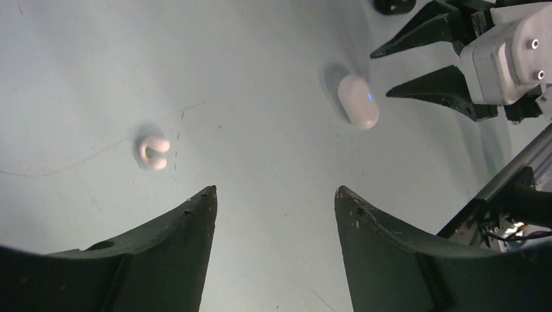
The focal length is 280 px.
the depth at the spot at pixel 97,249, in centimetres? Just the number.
7.0
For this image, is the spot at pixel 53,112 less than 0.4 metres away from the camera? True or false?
true
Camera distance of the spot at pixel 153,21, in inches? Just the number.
9.2
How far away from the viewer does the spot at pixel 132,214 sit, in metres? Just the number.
0.230
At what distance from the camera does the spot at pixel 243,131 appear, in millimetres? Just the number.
275
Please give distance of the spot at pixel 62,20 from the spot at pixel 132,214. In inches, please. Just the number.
6.1
